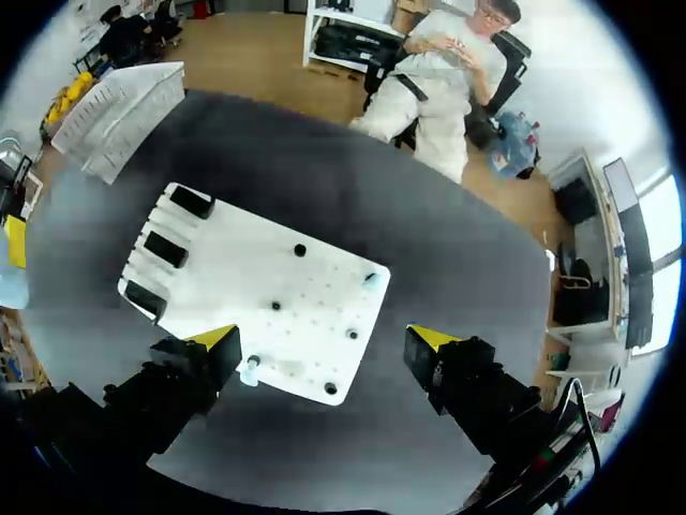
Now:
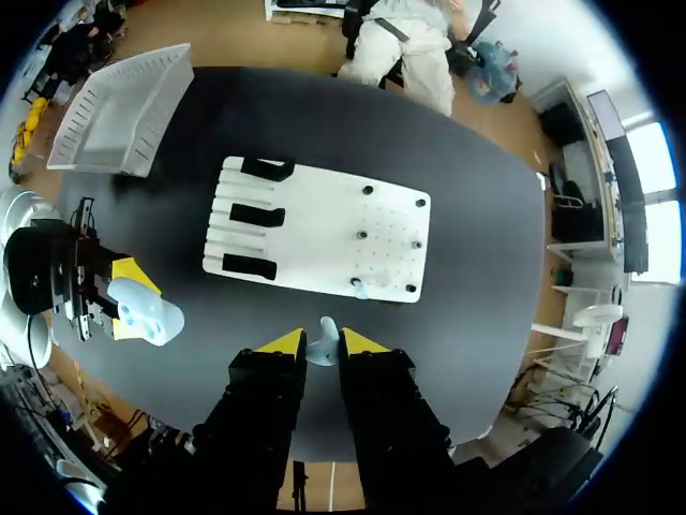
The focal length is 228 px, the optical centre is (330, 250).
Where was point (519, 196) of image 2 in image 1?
[521, 281]
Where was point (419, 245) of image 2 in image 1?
[355, 335]
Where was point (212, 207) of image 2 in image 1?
[142, 230]
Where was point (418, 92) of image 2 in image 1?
[429, 156]
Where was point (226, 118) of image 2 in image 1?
[188, 142]
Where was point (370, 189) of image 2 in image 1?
[302, 249]
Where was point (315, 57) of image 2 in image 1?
[339, 111]
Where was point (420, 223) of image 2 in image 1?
[365, 307]
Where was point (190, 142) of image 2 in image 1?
[151, 159]
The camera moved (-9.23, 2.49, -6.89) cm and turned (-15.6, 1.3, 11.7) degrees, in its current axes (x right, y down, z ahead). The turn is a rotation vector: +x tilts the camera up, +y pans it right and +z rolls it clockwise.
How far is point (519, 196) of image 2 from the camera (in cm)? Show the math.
Match in image 1: (521, 281)
Lens distortion: too large to triangulate
Depth ~ 34.9 cm
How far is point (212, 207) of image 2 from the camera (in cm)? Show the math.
Match in image 1: (142, 230)
Lens distortion: too large to triangulate
Depth ~ 26.6 cm
